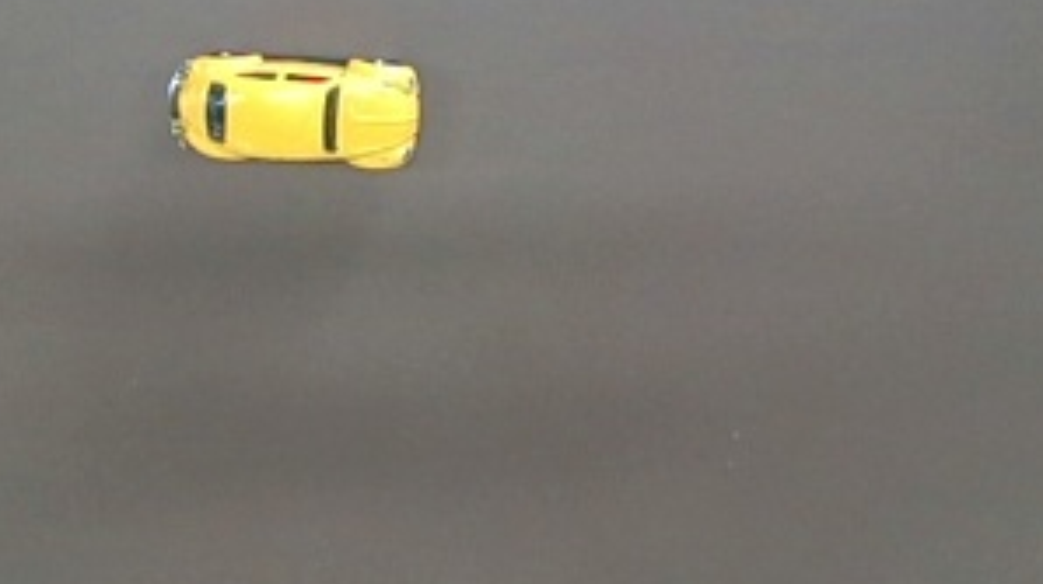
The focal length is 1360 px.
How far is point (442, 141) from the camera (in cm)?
61.8
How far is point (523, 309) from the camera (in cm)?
63.9
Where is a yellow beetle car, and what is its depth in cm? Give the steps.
Location: (246, 106)
Edges: (168, 103), (416, 117)
Size in pixels = sqrt((416 - 168)^2 + (117 - 103)^2) = 248 px
Actual size ≈ 10.9 cm
Depth = focal length * actual size / size in pixels = 1360 * 10.9 / 248 = 59.8 cm
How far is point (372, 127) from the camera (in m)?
0.589
